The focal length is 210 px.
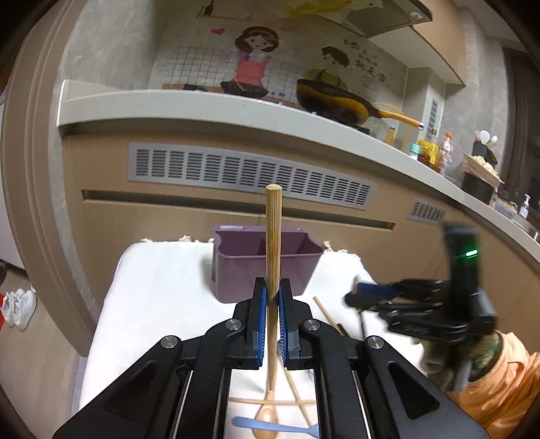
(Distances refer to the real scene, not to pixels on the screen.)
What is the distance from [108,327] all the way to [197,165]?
334mm

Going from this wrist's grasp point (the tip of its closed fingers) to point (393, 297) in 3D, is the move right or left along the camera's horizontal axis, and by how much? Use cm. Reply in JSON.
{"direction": "right", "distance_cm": 14.7}

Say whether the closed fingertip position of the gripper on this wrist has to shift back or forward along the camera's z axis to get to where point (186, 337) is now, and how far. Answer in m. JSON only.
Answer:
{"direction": "forward", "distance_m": 0.123}

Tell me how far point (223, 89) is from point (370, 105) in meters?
0.614

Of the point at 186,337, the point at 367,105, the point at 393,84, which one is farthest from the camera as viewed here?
the point at 393,84

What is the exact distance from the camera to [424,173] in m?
0.485

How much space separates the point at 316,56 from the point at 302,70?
117 millimetres

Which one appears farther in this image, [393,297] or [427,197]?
[427,197]

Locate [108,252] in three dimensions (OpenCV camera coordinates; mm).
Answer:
(-417, 61, 409)

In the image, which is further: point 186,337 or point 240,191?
point 240,191

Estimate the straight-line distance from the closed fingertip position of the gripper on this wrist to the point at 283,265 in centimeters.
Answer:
20.5

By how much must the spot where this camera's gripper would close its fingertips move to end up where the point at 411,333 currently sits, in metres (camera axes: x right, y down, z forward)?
(0.124, 0.057, 0.004)

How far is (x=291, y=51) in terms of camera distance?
712 millimetres

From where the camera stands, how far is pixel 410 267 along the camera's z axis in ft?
2.417

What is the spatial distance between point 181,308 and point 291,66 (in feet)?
3.376

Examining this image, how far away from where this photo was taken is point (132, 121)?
0.299m

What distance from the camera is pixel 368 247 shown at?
1.966ft

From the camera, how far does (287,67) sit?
75.5cm

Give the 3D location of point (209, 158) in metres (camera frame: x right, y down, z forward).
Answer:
(-0.121, -0.135, 0.378)

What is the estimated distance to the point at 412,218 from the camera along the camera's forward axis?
1.954ft

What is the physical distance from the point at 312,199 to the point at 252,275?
0.241 metres

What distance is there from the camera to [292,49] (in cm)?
70.7

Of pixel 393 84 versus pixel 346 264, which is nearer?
pixel 346 264

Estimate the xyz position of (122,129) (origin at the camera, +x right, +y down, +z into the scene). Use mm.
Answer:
(-296, -197, 299)

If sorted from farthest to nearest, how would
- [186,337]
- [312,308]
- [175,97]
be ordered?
[312,308] > [175,97] > [186,337]

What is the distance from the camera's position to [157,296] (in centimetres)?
30.4

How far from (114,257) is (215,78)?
2.654 ft
